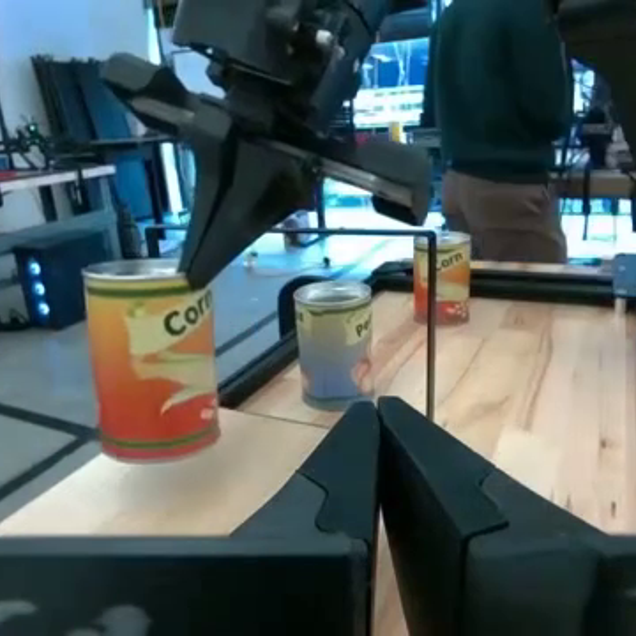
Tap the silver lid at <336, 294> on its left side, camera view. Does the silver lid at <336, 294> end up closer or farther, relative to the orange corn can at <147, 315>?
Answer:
Farther
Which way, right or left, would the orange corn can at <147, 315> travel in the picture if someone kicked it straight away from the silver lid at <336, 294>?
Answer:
Left
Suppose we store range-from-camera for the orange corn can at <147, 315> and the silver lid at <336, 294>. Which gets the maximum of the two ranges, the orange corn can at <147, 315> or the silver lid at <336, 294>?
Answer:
The silver lid
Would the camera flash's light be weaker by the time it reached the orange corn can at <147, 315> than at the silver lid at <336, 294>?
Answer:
No
